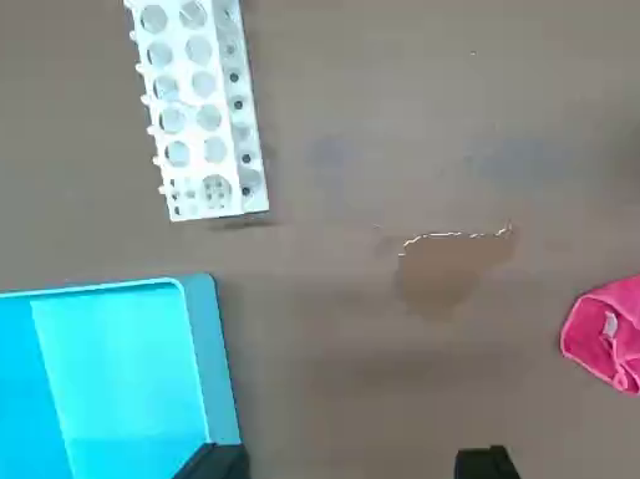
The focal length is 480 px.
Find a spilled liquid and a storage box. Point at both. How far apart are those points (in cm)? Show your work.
Spilled liquid: at (452, 261), depth ≈ 54.3 cm
Storage box: at (103, 398), depth ≈ 58.4 cm
Gap in the image plane ≈ 45.0 cm
Depth gap = 58.4 - 54.3 = 4.1 cm
Distance = sqrt(gap in the image plane^2 + depth gap^2) = sqrt(45.0^2 + 4.1^2) = 45.2 cm
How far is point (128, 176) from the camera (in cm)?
52.9
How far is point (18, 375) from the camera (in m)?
0.54
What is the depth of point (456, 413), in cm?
58.0
